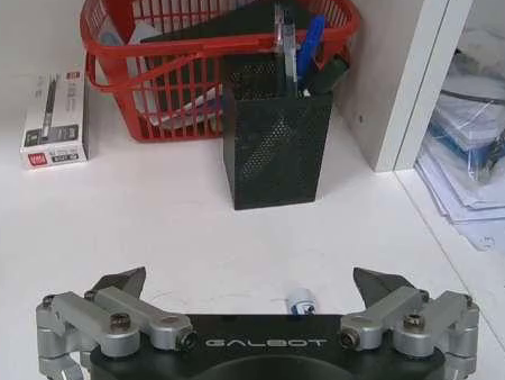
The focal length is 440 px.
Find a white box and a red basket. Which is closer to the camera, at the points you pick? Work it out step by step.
White box: pixel (56, 121), depth ~ 43.4 cm
Red basket: pixel (175, 0), depth ~ 50.0 cm
Compare the depths: 43.4 < 50.0
Closer: white box
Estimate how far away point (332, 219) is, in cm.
36.9
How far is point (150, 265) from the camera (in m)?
0.34
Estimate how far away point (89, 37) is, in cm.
36.6
